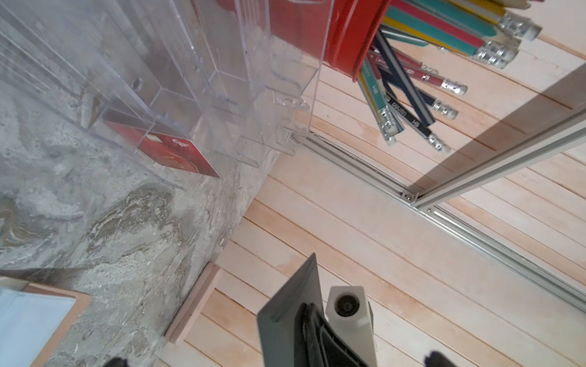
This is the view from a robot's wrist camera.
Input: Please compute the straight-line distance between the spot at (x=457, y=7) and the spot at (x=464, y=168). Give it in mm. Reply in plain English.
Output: Somewhere around 536 millimetres.
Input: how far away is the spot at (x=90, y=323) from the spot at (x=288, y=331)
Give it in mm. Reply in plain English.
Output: Close to 233 millimetres.
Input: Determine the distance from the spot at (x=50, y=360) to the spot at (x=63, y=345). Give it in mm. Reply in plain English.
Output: Straight line: 14 millimetres.
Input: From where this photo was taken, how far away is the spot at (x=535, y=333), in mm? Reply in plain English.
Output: Roughly 799 millimetres.
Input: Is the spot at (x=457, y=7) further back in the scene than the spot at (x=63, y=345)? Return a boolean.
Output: false
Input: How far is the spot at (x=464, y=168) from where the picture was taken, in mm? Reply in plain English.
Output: Approximately 652 millimetres.
